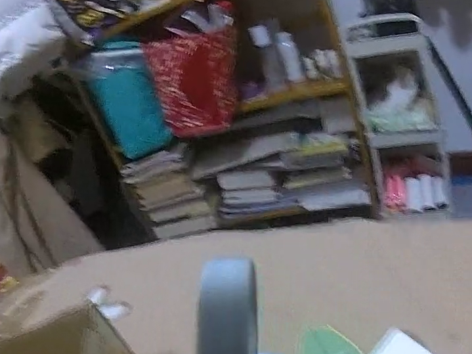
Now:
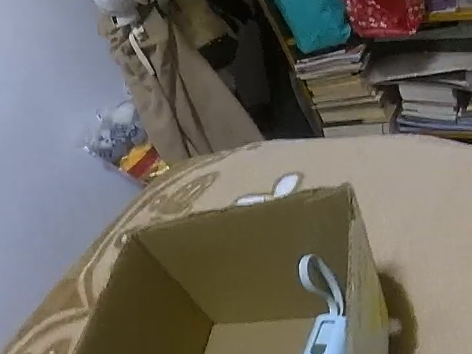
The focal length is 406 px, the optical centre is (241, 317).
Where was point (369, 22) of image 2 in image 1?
[186, 122]
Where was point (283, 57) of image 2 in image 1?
[112, 163]
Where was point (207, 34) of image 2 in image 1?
[43, 148]
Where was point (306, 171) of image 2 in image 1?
[111, 283]
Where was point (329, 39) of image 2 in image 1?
[151, 142]
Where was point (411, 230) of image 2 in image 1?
[189, 324]
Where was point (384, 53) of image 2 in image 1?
[204, 147]
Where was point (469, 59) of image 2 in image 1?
[283, 140]
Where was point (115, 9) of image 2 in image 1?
out of view
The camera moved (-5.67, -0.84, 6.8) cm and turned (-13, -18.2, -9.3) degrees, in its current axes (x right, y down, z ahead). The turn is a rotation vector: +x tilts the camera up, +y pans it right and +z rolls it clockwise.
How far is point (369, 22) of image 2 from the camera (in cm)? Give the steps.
In image 1: (186, 122)
Lens distortion: too large to triangulate
Depth by eye ≈ 65.7 cm
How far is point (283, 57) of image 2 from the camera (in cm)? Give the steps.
In image 1: (112, 163)
Lens distortion: too large to triangulate
Depth by eye ≈ 94.9 cm
